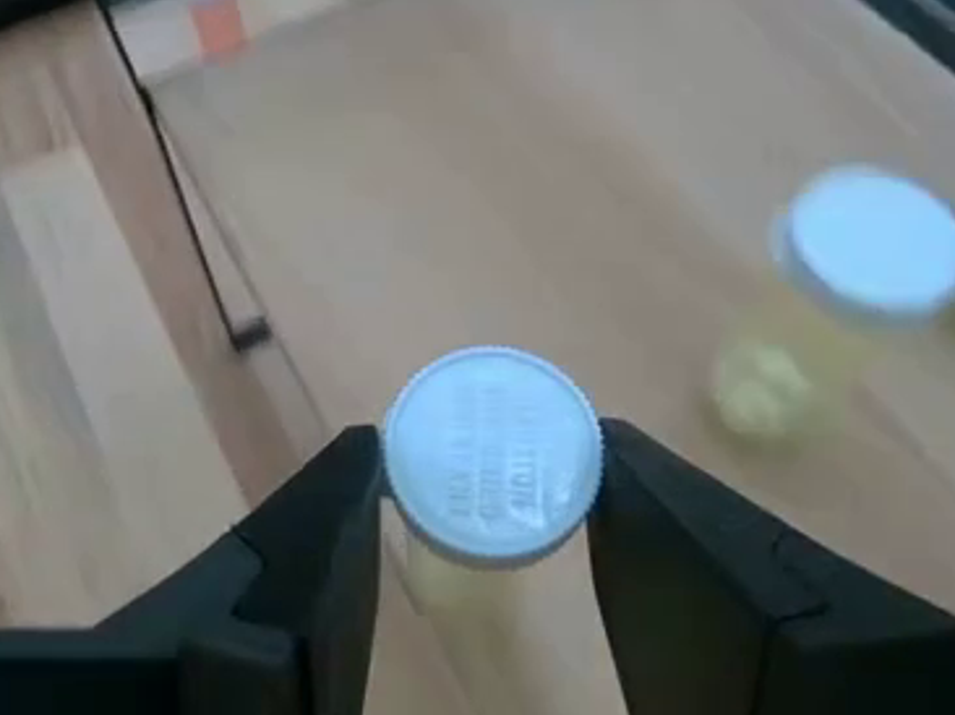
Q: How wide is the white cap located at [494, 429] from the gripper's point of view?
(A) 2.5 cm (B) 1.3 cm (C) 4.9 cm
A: (A) 2.5 cm
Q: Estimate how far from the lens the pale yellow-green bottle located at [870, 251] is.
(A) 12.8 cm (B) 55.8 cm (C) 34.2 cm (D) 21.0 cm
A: (A) 12.8 cm
